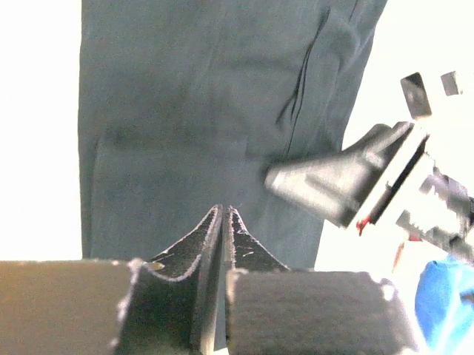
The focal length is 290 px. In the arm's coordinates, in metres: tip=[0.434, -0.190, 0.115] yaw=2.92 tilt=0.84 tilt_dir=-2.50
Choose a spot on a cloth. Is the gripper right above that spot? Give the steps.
Cloth: at (204, 92)
Spot straight below the gripper: (159, 174)
Offset right in the image ≈ 0.042 m
Offset up in the image ≈ 0.061 m
Image right, in the arm's axes = (cos(yaw), sin(yaw)) = (cos(2.92), sin(2.92)) = (-0.976, 0.220)
Image up, in the arm's axes = (-sin(yaw), cos(yaw)) = (-0.220, -0.976)
Move = offset right × image right + offset up × image up = 0.042 × (-0.976, 0.220) + 0.061 × (-0.220, -0.976) = (-0.054, -0.050) m
Target = tip + move = (0.434, -0.190) + (-0.054, -0.050) = (0.380, -0.240) m
Distance to move = √((-0.054)² + (-0.050)²) = 0.074 m
Lined up (within 0.02 m)? 0.074 ≥ 0.02, so no
